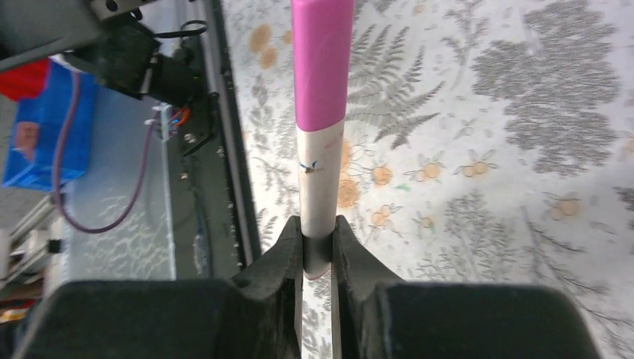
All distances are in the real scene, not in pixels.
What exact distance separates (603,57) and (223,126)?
0.392 meters

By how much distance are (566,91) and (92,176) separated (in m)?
0.763

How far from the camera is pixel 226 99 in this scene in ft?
1.458

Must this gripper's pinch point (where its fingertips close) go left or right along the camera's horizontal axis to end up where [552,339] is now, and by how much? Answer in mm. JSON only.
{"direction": "right", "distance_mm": 22}

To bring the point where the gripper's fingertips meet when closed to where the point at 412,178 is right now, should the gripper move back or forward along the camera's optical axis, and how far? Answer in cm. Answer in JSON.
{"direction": "forward", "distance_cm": 12.6}

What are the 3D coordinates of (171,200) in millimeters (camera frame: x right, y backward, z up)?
(-215, -466, -25)

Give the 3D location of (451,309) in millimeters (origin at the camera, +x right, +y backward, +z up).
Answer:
(13, -32, -12)

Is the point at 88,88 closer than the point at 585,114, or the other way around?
the point at 585,114

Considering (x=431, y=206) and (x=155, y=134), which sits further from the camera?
(x=155, y=134)

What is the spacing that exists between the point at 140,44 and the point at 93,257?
40.8cm

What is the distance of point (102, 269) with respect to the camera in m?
0.549

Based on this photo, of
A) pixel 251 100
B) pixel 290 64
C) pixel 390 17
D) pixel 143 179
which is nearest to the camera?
pixel 390 17

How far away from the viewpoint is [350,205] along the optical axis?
303 millimetres

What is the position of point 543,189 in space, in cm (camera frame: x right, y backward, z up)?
(15.4, -22.1, -0.4)

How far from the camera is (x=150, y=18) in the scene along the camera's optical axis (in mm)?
634

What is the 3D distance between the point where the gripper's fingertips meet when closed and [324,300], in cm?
17.6

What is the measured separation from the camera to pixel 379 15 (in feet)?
1.067

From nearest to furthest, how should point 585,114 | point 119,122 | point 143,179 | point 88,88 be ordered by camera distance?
point 585,114
point 143,179
point 119,122
point 88,88

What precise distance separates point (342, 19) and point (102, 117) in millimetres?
778

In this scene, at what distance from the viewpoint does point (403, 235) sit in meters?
0.270

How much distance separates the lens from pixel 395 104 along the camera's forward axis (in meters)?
0.296

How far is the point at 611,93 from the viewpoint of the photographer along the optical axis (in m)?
0.210

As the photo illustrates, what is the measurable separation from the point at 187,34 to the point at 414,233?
46.8cm

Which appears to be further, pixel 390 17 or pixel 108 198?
pixel 108 198

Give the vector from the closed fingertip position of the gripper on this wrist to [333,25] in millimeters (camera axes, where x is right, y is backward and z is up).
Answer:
(3, 90, 47)

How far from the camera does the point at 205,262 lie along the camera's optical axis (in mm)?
399

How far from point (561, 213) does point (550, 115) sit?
7.0cm
